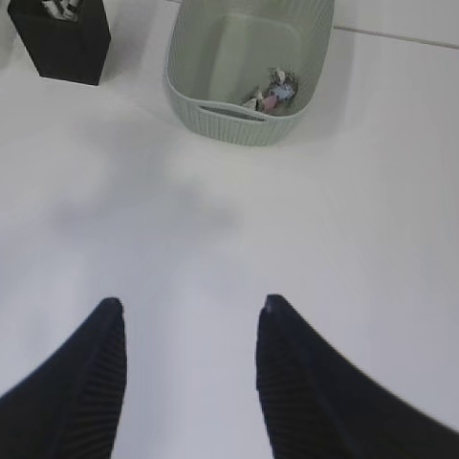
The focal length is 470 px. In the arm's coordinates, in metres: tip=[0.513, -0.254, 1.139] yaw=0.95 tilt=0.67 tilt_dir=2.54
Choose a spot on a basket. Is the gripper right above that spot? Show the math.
Basket: pixel (216, 115)
Where the gripper would land: (188, 321)
Gap right in the image ~ 0.028 m
Gap up in the image ~ 0.197 m
Image right, in the arm's axes = (cos(yaw), sin(yaw)) = (cos(0.95), sin(0.95)) = (0.582, 0.813)
Image up, in the arm's axes = (-sin(yaw), cos(yaw)) = (-0.813, 0.582)
Move = gap right * image right + gap up * image up = 0.028 * (0.582, 0.813) + 0.197 * (-0.813, 0.582) = (-0.144, 0.137) m
Target = tip + move = (0.513, -0.254) + (-0.144, 0.137) = (0.369, -0.117) m
Length of the move = sqrt((-0.144)**2 + 0.137**2) = 0.199 m
Lined up (within 0.02 m)? 0.199 >= 0.02, so no
